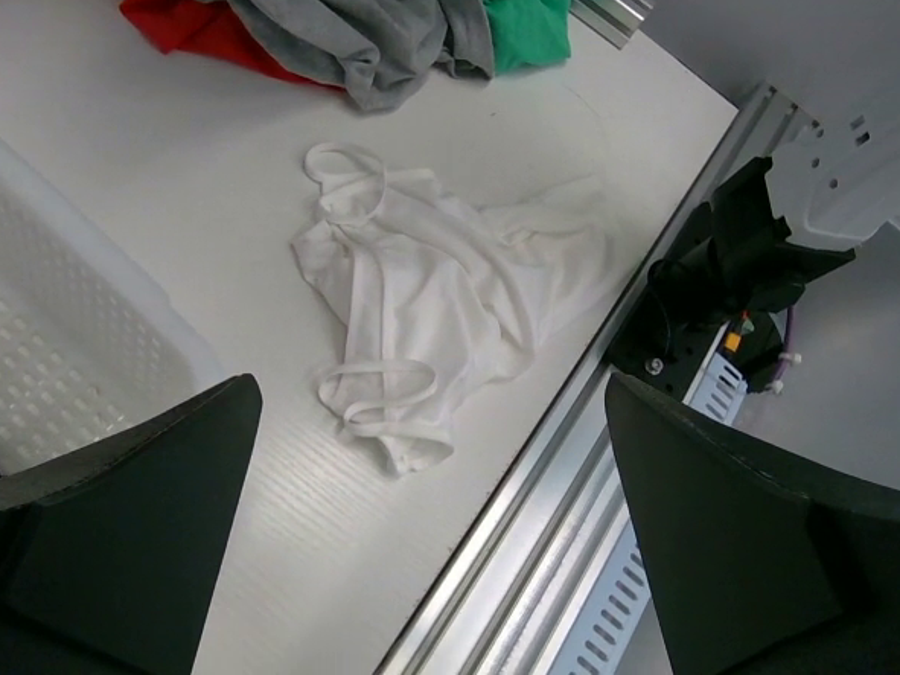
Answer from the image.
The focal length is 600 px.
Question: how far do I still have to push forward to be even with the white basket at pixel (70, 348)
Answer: 135 millimetres

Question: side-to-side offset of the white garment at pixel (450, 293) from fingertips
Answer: right: 10 millimetres

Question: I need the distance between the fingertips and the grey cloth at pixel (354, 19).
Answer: 379 millimetres

